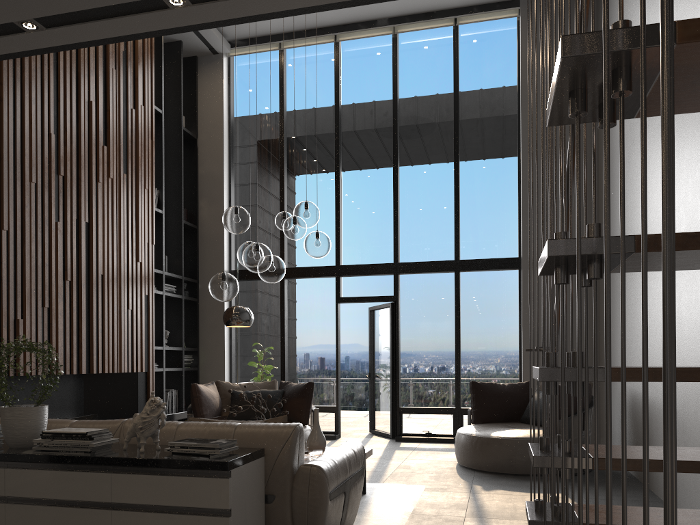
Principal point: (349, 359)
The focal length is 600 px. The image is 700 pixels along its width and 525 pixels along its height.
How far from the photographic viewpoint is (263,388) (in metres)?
7.44

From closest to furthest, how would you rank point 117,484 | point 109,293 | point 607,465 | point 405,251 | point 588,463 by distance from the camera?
point 607,465, point 588,463, point 117,484, point 109,293, point 405,251

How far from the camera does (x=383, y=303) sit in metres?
26.5

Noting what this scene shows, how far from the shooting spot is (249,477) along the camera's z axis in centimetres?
275

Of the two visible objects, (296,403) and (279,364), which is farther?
(279,364)

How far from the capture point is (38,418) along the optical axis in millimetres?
2983

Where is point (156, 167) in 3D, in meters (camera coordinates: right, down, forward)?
(-2.63, -2.61, 8.12)

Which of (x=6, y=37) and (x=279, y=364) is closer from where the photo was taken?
(x=6, y=37)

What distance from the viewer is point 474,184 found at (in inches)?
328

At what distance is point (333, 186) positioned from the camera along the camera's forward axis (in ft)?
29.0

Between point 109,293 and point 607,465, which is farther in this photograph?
point 109,293

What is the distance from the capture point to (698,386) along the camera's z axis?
3903 mm

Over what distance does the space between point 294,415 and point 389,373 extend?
224cm

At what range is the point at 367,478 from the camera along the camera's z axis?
5.74 metres

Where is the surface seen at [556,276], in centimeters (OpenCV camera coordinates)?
(39, -16, 112)

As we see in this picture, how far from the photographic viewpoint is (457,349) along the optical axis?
829cm

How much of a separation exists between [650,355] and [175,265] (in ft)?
20.7

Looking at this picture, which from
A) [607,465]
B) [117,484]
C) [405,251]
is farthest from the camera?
[405,251]

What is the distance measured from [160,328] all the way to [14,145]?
3107 millimetres

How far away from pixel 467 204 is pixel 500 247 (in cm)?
76

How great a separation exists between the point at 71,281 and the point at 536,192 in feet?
18.1

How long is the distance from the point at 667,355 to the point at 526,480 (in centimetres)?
549

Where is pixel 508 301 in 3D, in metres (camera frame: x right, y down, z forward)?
(2.18, -0.81, 8.22)
